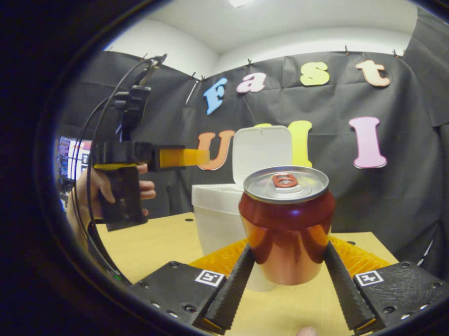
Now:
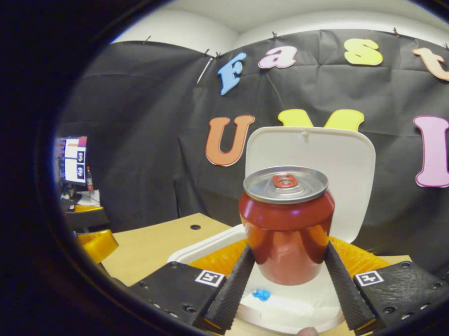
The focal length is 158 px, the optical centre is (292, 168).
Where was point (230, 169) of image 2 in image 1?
[216, 172]
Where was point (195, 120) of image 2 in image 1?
[186, 136]
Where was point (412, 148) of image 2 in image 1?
[349, 142]
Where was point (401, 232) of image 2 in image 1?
[355, 207]
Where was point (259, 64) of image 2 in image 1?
[237, 89]
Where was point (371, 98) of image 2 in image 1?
[318, 110]
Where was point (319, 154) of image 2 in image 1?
[268, 139]
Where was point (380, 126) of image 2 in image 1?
[324, 130]
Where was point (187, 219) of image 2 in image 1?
[179, 216]
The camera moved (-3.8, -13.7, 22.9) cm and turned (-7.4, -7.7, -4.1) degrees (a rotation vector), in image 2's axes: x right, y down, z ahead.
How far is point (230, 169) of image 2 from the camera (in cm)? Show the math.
Match in image 1: (216, 172)
Lens distortion: too large to triangulate
Depth ~ 75.5 cm
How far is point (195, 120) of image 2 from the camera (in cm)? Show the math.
Match in image 1: (186, 136)
Lens distortion: too large to triangulate
Depth ~ 86.6 cm
